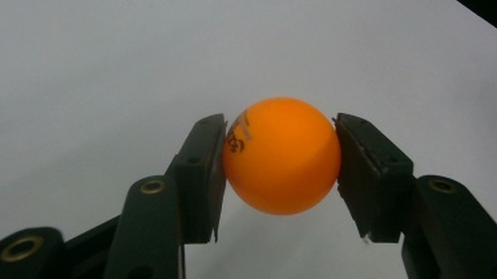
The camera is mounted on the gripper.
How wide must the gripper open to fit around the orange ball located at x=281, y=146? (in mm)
32 mm

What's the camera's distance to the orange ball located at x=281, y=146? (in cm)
7.2 cm

